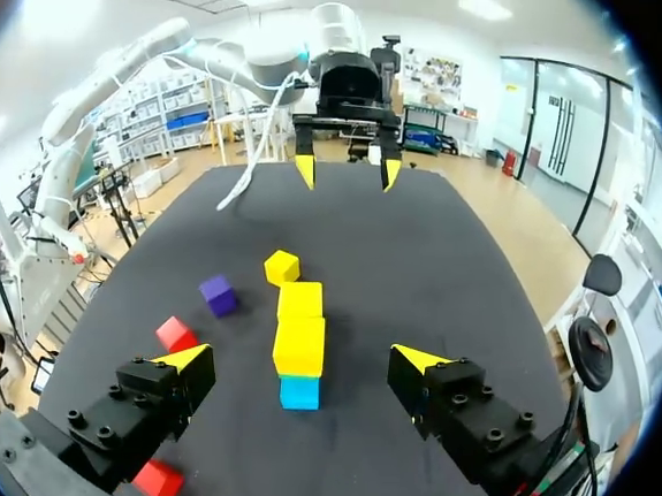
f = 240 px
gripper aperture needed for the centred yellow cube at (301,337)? Somewhere near 1.2 inches.
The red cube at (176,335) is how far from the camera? Estimated at 8.2 inches.
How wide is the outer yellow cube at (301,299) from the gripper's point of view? Around 1.2 inches across.
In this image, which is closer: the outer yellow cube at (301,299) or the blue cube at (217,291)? The outer yellow cube, it seems.
